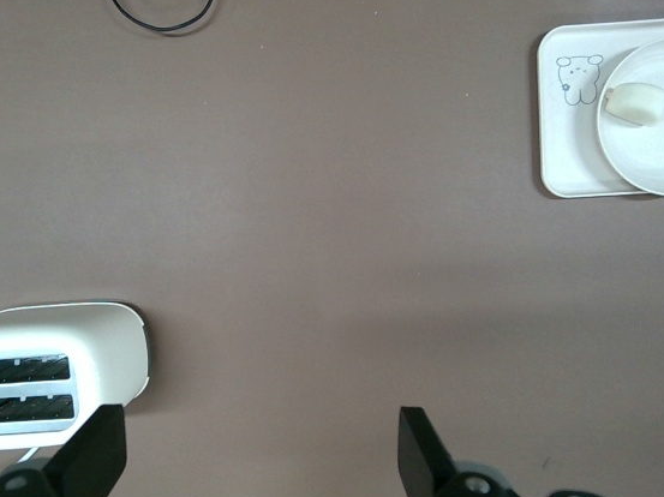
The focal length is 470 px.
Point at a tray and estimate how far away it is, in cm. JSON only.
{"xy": [563, 133], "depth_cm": 60.8}
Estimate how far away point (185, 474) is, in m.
0.641
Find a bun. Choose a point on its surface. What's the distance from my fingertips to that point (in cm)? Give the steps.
Where the fingertips would meet: pixel (261, 434), depth ≈ 16.4 cm
Bun: pixel (632, 105), depth ≈ 60.1 cm
Ahead = object depth - fingertip depth = 60.1 - 16.4 = 43.7 cm
Right of the fingertips ≈ 45.5 cm
Down from the fingertips ≈ -26.2 cm
Total distance = sqrt(ahead^2 + right^2 + down^2) = sqrt(43.7^2 + 45.5^2 + (-26.2)^2) = 68.3 cm
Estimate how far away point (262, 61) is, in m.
0.611
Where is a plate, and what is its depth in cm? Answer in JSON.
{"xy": [650, 151], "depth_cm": 60.8}
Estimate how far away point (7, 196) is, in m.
0.625
